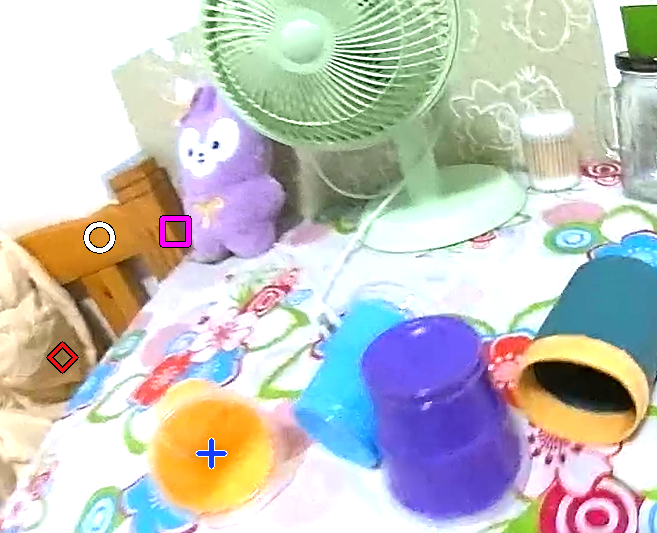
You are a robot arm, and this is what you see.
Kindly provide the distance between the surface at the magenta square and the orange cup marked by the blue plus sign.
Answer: Around 47.6 cm
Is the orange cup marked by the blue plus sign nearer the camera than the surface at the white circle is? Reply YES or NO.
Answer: YES
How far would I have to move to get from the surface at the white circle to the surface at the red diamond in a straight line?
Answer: Around 21.3 cm
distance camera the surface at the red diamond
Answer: Around 80.7 cm
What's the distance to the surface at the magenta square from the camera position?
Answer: Around 72.8 cm
